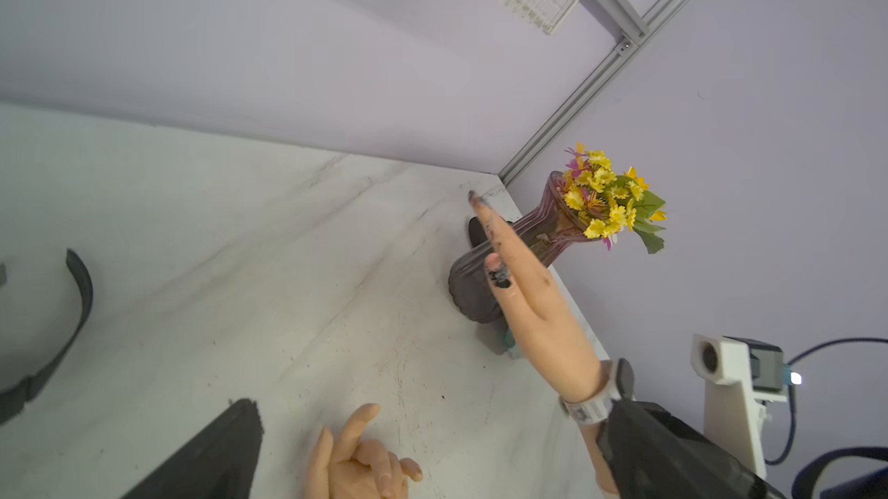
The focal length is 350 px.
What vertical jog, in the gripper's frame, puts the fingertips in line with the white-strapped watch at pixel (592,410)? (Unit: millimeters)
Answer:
Down 150 mm.
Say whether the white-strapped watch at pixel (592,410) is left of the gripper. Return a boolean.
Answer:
false
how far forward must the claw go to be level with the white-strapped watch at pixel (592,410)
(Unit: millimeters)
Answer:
Approx. 112 mm.
